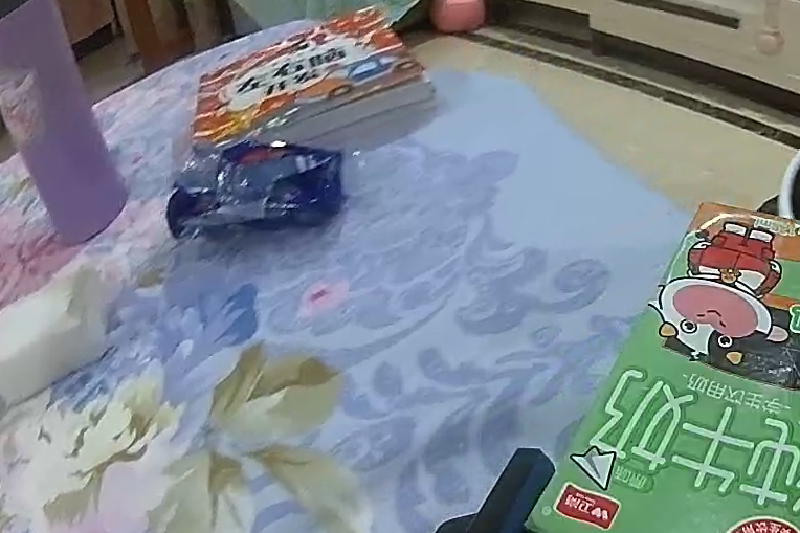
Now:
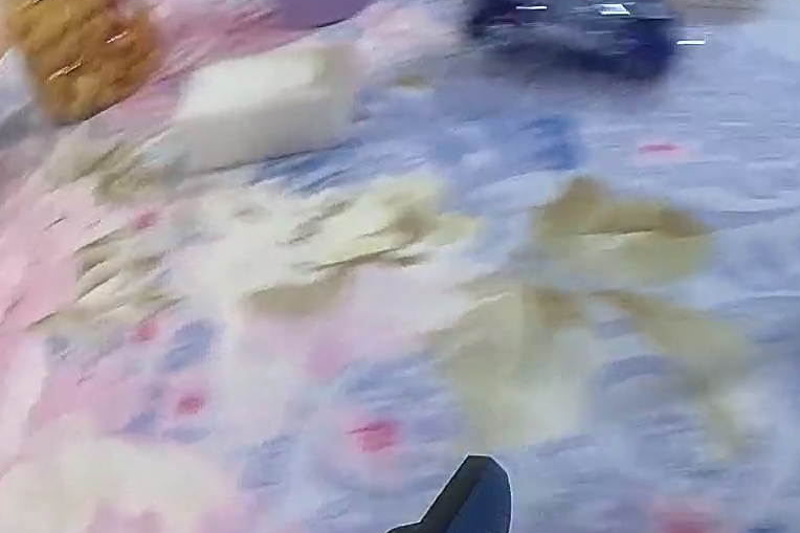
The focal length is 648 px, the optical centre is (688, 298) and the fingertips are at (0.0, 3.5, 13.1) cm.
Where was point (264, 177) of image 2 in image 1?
[55, 398]
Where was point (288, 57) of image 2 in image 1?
[55, 288]
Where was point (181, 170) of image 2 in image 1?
[4, 404]
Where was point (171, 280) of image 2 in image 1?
[6, 501]
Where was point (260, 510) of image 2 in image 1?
out of view
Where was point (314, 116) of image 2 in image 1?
[76, 340]
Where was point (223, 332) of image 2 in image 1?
out of view
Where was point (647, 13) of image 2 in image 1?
[303, 166]
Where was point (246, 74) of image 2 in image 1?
[26, 315]
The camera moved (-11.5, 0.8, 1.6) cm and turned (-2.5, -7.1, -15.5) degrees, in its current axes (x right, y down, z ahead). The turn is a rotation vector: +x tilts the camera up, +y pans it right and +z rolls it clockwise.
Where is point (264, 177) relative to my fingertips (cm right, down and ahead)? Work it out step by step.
In image 1: (55, 398)
Lens distortion: too large to triangulate
Depth ≈ 21.9 cm
Right of the camera ≈ -17.2 cm
Down from the camera ≈ -4.9 cm
From the fingertips = (right, down, depth) - fingertips = (-17.2, -4.9, 21.9) - (0.0, 3.5, 13.1) = (-17.2, -8.4, 8.8) cm
Is that point where the fingertips would close? no
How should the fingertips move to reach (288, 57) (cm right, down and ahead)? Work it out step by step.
In image 1: (55, 288)
Lens distortion: too large to triangulate
Depth ≈ 23.7 cm
Right of the camera ≈ -18.1 cm
Down from the camera ≈ -10.9 cm
From the fingertips = (right, down, depth) - fingertips = (-18.1, -10.9, 23.7) - (0.0, 3.5, 13.1) = (-18.1, -14.4, 10.6) cm
Is that point where the fingertips would close? no
